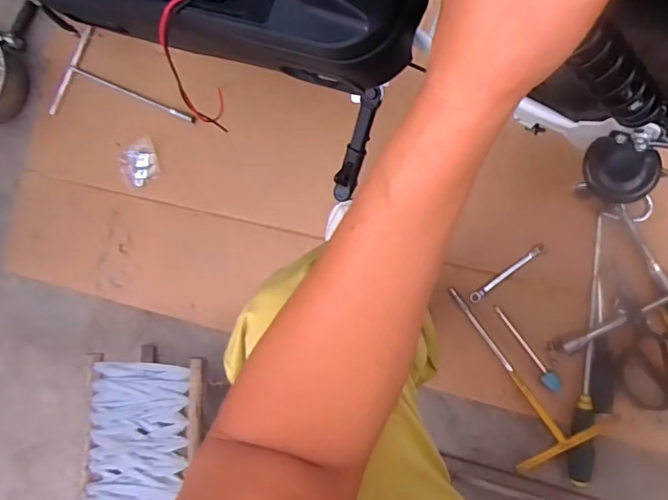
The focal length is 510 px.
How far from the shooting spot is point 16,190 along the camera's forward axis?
1.096 meters

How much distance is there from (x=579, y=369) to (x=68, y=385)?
91.0 cm

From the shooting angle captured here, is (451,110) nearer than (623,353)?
Yes

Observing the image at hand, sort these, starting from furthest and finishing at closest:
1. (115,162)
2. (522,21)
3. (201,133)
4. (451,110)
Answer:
(115,162)
(201,133)
(451,110)
(522,21)

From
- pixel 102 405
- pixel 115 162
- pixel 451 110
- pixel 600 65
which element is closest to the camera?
pixel 451 110

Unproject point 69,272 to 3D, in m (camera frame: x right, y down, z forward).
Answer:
(-0.479, 0.041, 1.007)

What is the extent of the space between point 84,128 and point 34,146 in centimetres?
12.3

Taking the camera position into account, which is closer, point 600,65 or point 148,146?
point 600,65

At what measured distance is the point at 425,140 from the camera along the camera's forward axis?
8.42 inches

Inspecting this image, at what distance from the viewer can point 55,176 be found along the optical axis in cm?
106.1

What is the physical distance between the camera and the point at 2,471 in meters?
1.015

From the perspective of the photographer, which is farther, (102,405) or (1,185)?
(1,185)

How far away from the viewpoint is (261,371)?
272 millimetres

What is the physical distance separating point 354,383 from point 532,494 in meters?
0.623

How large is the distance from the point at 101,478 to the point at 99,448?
1.69 inches

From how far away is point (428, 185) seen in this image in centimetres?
21.9

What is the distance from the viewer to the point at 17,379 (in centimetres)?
113.6

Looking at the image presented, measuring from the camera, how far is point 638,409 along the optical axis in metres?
0.689

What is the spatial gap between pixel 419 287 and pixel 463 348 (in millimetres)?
561

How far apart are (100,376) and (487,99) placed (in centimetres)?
77.2

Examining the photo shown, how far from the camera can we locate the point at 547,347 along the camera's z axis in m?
0.730

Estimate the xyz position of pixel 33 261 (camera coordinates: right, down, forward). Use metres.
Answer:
(-0.558, 0.020, 1.041)

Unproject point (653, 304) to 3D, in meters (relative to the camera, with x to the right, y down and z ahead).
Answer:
(0.457, 0.078, 0.670)
